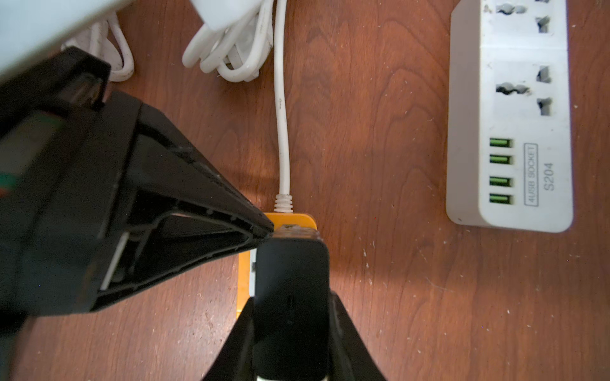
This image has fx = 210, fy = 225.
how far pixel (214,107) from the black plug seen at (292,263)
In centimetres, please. 14.7 centimeters
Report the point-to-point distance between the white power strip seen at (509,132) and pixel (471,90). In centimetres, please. 3.3 centimeters
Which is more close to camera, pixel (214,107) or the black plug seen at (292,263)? the black plug seen at (292,263)
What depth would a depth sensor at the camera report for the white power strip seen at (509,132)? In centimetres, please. 12.6 centimeters
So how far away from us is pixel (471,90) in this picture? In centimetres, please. 13.7 centimeters
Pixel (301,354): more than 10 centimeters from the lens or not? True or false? false
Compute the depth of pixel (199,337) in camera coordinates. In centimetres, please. 15.9 centimeters
